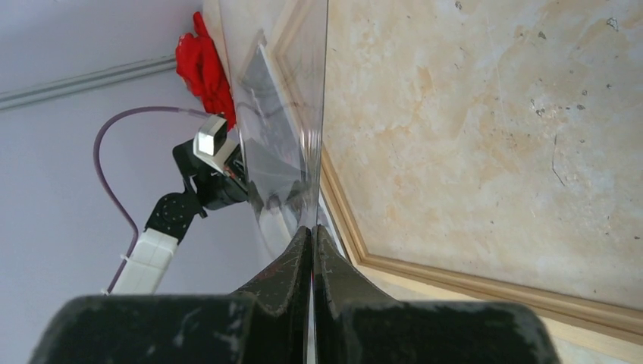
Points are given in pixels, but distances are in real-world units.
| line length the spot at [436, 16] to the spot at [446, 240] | 18.9 centimeters |
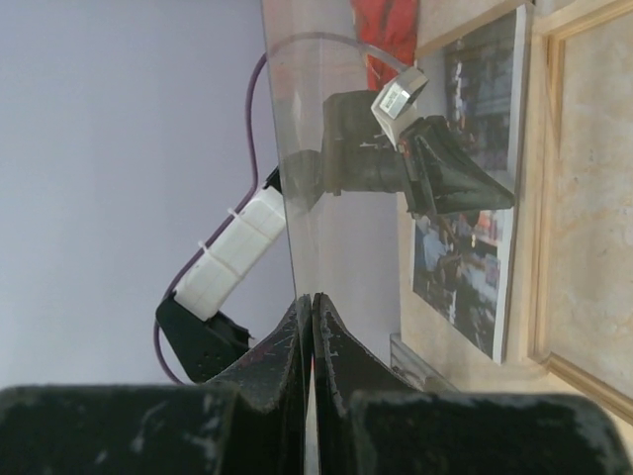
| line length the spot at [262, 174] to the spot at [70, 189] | 36.3 centimeters |
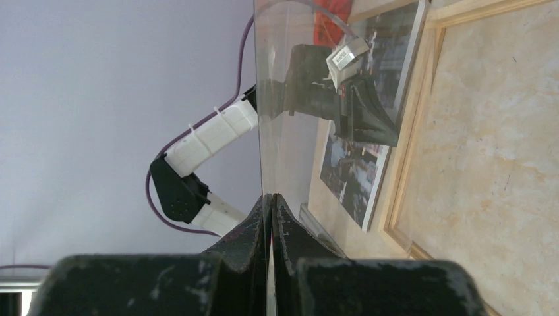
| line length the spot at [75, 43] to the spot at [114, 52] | 9.6 centimeters |
